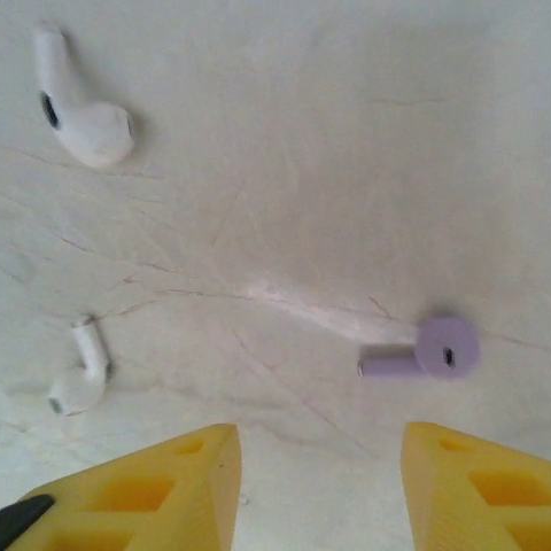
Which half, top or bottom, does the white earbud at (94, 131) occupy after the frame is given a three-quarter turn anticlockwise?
top
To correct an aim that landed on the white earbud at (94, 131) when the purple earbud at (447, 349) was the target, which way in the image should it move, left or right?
right
